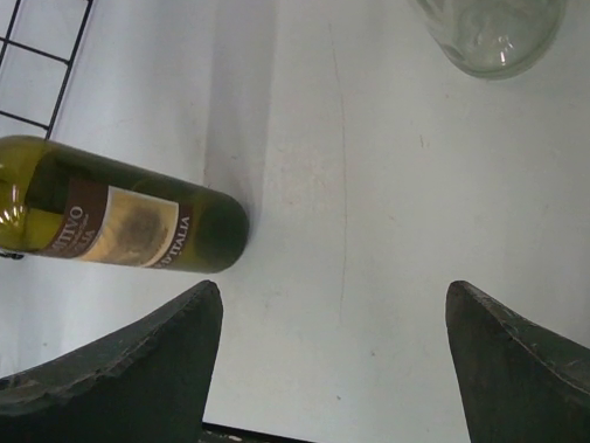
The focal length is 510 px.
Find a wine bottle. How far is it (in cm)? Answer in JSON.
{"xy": [59, 203], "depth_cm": 29.5}
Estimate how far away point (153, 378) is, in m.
0.10
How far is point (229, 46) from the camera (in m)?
0.51
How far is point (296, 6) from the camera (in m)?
0.47
